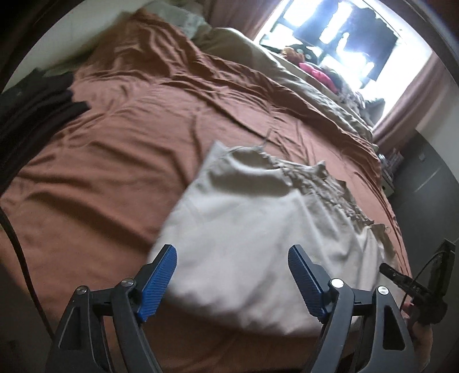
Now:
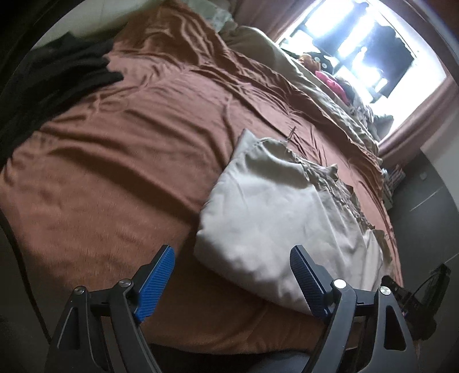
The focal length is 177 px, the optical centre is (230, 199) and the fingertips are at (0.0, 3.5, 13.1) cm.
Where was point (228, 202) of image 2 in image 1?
[181, 233]
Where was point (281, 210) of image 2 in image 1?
[252, 228]
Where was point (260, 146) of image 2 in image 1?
[226, 159]
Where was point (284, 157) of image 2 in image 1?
[259, 165]
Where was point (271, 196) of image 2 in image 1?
[241, 214]
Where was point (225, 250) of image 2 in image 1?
[177, 285]
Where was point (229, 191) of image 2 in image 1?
[184, 220]
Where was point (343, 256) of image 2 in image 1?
[332, 265]
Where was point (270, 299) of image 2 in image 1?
[236, 328]
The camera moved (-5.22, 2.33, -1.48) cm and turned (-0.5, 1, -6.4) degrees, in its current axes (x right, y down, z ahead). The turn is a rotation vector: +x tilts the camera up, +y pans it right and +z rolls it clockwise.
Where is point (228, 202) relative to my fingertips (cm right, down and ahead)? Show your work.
In image 1: (181, 233)
Lens distortion: small
With the camera's turn undone = (181, 233) rotated by (0.5, -1, 6.4) degrees = (174, 226)
Parallax in x = 174 - 228 = -54 px
Pixels from centre = 174 - 230 = -56 px
Depth = (focal length · move right - pixels from centre · move ahead) / parallax = (177 · (-5.22) - (-56) · (-1.48)) / (-54) = (-923.94 - 82.88) / (-54) = -1006.82 / (-54) = 18.6 cm
Right of the camera = (x - centre x) · depth / focal length = (228 - 230) · 18.6 / 177 = -0.2 cm
Down from the camera = (y - centre y) · depth / focal length = (202 - 199) · 18.6 / 177 = 0.3 cm
From the fingertips = (right, down, depth) - fingertips = (-0.2, 0.3, 18.6) - (0.0, 3.5, 13.1) = (-0.2, -3.2, 5.5) cm
Between the fingers? no
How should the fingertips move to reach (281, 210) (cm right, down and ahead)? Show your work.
In image 1: (252, 228)
Lens distortion: small
With the camera's turn undone = (252, 228) rotated by (0.5, -1, 6.4) degrees = (246, 228)
Parallax in x = 246 - 281 = -35 px
Pixels from centre = 246 - 230 = 16 px
Depth = (focal length · move right - pixels from centre · move ahead) / parallax = (177 · (-5.22) - 16 · (-1.48)) / (-35) = (-923.94 - (-23.68)) / (-35) = -900.26 / (-35) = 25.7 cm
Right of the camera ≈ 7.6 cm
Down from the camera ≈ 1.7 cm
From the fingertips = (right, down, depth) - fingertips = (7.6, 1.7, 25.7) - (0.0, 3.5, 13.1) = (7.6, -1.8, 12.6) cm
Between the fingers? no
